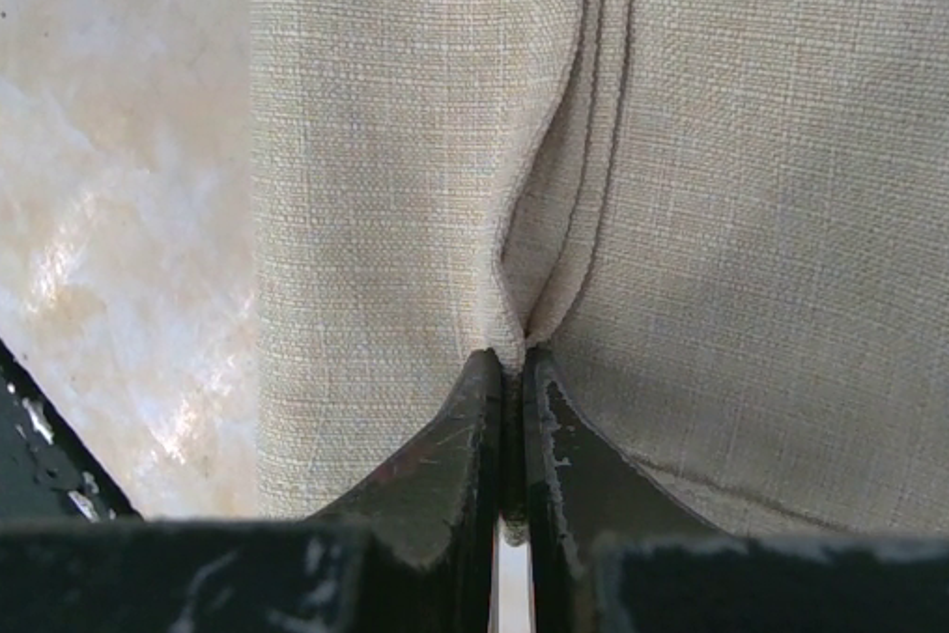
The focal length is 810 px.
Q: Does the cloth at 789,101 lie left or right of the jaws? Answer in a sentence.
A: For alignment with the cloth at 789,101, the direction of travel is right.
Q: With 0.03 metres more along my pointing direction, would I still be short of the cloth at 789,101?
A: no
